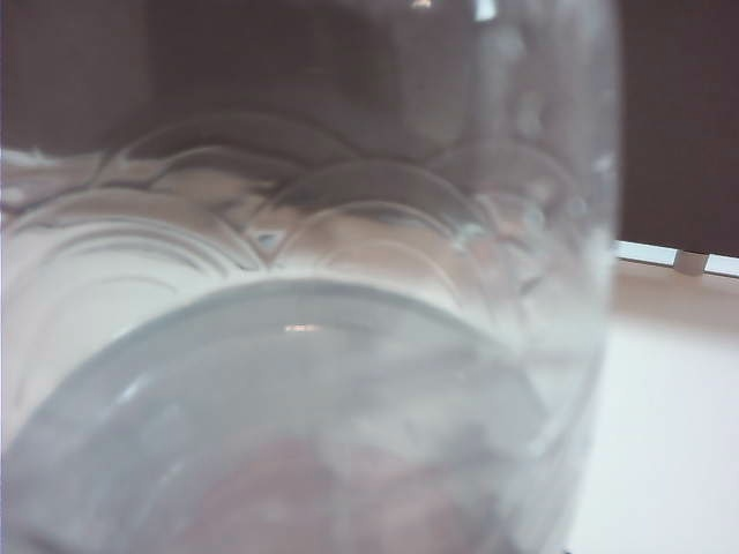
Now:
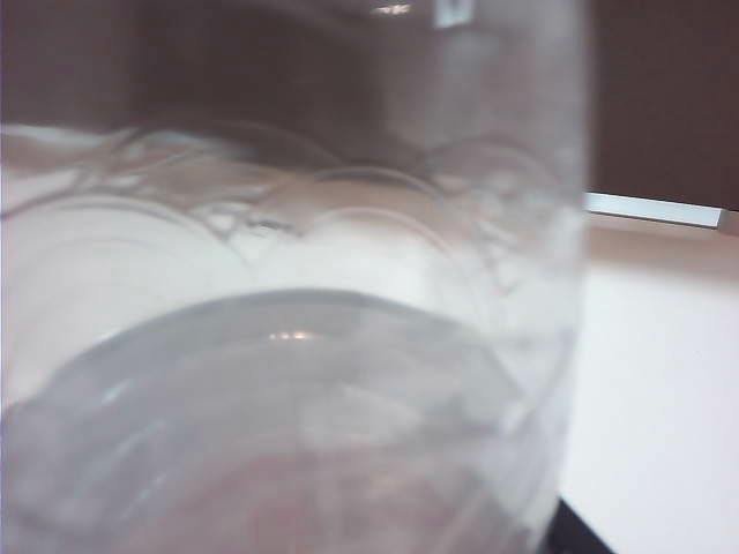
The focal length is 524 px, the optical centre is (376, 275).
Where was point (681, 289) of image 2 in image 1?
[638, 334]
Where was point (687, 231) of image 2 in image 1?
[645, 270]
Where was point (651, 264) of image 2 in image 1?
[610, 307]
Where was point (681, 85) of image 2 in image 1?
[638, 136]
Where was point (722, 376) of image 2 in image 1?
[673, 429]
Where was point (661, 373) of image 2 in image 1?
[616, 426]
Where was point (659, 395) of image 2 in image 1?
[614, 450]
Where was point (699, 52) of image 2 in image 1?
[655, 105]
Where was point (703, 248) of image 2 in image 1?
[660, 289]
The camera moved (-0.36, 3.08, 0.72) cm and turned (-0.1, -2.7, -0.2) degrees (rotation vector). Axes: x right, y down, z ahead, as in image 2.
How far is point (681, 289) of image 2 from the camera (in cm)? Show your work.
Same point in image 1: (638, 334)
Lens distortion: small
Corrected for the turn = (638, 334) rotated by (0.1, 2.7, 0.2) degrees = (669, 336)
Parallax in y = 336 − 289 = 47 px
Pixels from centre = 336 − 275 = 61 px
Depth = (focal length × move down − pixels from centre × move ahead) ÷ parallax = (524 × 3.08 − 61 × 0.72) ÷ 47 = (1613.92 − 43.92) ÷ 47 = 1570 ÷ 47 = 33.4 cm
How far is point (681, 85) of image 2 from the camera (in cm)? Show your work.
Same point in image 1: (638, 136)
Lens distortion: small
Corrected for the turn = (638, 136) rotated by (0.1, 2.7, 0.2) degrees = (670, 132)
Parallax in y = 132 − 85 = 47 px
Pixels from centre = 132 − 275 = -143 px
Depth = (focal length × move down − pixels from centre × move ahead) ÷ parallax = (524 × 3.08 − (-143) × 0.72) ÷ 47 = (1613.92 − (-102.96)) ÷ 47 = 1716.88 ÷ 47 = 36.5 cm
